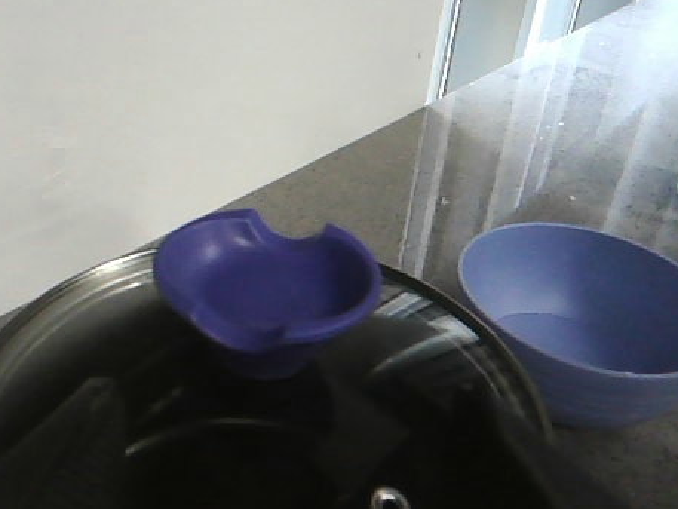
In this picture, how far from the camera is the point at (114, 460)?
A: 0.06m
B: 0.10m
C: 0.04m
D: 0.02m
B
From the point at (597, 235), how far is the point at (95, 88)?
A: 0.33m
B: 0.56m
A
I need to know which is nearer the camera, the point at (677, 123) or the point at (92, 177).
A: the point at (677, 123)
B: the point at (92, 177)
B
